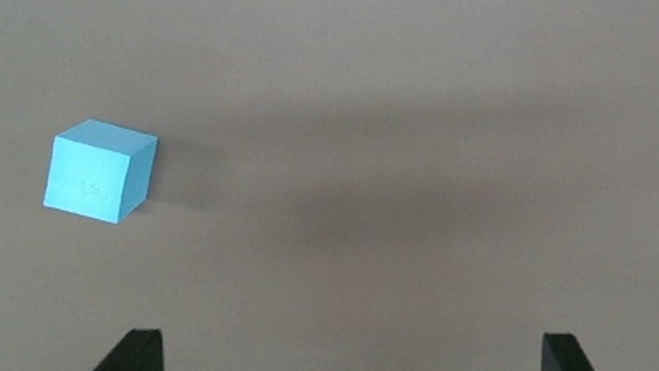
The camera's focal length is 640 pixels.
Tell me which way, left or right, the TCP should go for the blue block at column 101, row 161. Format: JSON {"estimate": "left"}
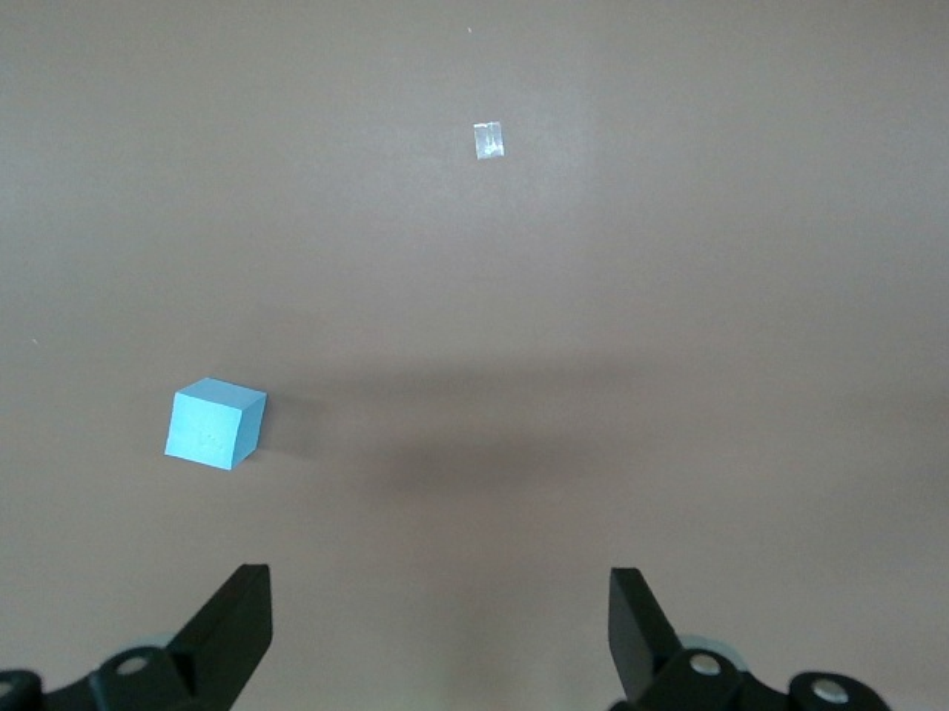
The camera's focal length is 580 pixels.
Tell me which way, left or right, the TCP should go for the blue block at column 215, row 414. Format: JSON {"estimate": "left"}
